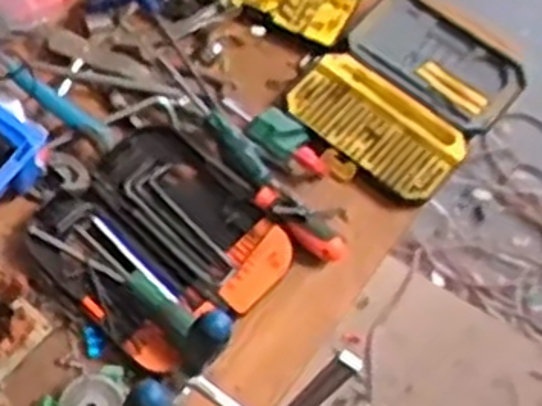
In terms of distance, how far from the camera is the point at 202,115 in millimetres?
1064

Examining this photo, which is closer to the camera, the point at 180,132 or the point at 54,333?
the point at 54,333

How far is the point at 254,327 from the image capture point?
38.04 inches

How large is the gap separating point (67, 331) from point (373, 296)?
1013 millimetres

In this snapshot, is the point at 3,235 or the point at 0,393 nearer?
the point at 0,393

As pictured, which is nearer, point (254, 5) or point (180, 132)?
point (180, 132)

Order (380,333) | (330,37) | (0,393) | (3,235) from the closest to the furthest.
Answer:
(0,393) < (3,235) < (330,37) < (380,333)

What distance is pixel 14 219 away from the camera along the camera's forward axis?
3.195 feet

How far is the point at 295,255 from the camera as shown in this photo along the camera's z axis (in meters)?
1.003

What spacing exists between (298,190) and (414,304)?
0.893 meters

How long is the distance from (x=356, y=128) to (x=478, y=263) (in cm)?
95.0

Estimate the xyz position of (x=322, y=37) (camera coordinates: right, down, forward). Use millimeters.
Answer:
(60, -197, 1161)

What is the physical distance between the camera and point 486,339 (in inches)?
74.09

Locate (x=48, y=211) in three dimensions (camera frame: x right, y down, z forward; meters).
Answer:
(-0.230, 0.010, 0.970)

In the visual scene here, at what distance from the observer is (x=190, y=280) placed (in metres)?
0.965

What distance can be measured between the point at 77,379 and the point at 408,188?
424 millimetres

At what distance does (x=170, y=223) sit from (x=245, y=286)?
0.327ft

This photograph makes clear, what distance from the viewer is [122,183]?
3.281 ft

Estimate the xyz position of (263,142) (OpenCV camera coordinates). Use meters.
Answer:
(-0.009, -0.065, 1.048)

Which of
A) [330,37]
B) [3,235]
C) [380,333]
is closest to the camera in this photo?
[3,235]

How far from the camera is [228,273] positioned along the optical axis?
0.972 metres

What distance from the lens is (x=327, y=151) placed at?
3.511 ft

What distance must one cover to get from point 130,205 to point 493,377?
1.057 metres
